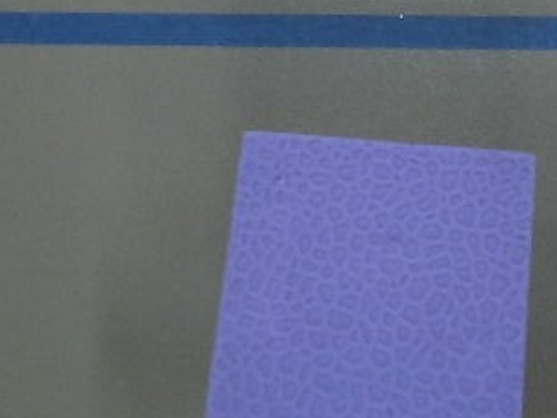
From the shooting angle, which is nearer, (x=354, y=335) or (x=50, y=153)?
(x=354, y=335)

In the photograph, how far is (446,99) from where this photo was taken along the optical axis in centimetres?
22.9

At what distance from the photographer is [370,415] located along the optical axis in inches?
6.29

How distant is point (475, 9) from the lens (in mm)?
232

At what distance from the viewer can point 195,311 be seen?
22.8 centimetres

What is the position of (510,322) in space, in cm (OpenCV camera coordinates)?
(4.5, 2.2, 16.0)

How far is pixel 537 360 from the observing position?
21.3 cm

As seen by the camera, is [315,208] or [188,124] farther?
[188,124]

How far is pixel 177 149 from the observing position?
0.24 meters

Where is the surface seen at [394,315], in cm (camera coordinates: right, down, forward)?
(2.2, 2.1, 16.3)

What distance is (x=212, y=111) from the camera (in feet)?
0.78

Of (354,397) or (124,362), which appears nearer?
(354,397)

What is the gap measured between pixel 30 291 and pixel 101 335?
23 millimetres

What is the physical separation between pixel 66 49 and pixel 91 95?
0.053 feet

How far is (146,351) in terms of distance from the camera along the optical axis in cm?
22.8

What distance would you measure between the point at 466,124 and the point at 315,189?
0.245 ft

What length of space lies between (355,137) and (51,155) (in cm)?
8.5

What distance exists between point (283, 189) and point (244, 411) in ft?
0.14

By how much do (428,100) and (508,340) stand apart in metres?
0.09

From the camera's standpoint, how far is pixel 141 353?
228 millimetres

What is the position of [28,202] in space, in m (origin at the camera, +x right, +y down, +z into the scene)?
(-0.069, -0.002, 0.240)
